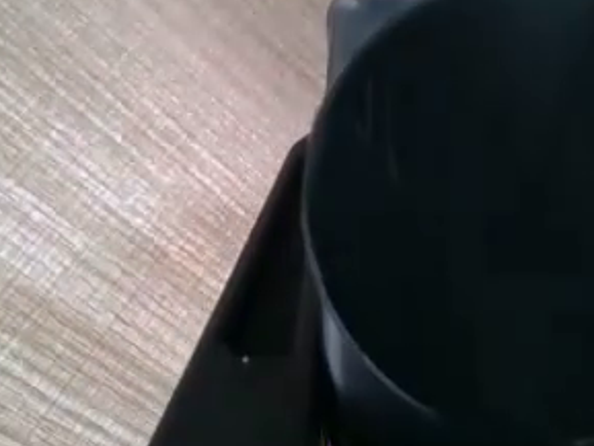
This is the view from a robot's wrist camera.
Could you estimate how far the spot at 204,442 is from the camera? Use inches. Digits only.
2.9
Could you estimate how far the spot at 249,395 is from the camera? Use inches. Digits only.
3.1
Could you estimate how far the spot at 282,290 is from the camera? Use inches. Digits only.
3.7
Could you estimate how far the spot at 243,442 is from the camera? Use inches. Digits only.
2.9
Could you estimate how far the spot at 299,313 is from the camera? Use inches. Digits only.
3.5
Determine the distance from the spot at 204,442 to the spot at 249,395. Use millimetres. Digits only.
7
